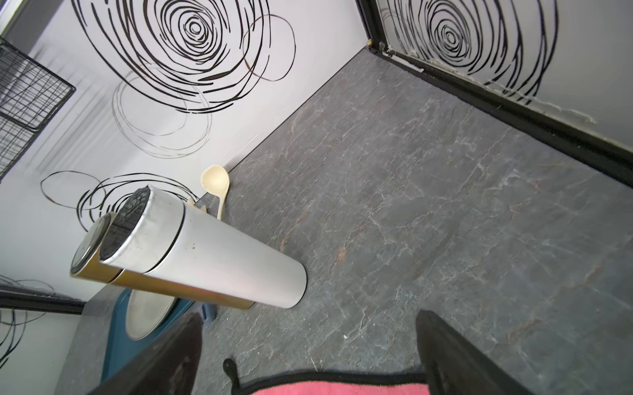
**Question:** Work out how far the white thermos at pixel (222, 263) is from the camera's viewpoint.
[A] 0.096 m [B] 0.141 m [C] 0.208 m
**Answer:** [C]

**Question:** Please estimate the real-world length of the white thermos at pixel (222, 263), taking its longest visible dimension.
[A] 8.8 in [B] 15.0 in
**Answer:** [A]

